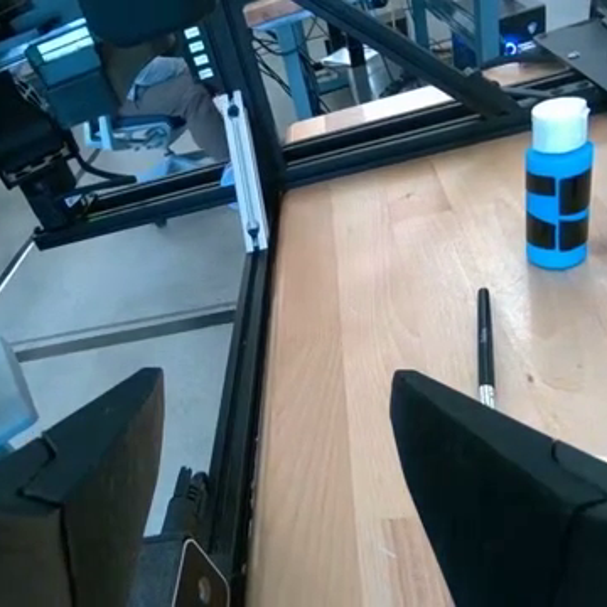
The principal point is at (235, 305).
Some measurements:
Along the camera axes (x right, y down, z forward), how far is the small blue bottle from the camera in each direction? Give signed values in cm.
(18.2, -8.2, 30.0)

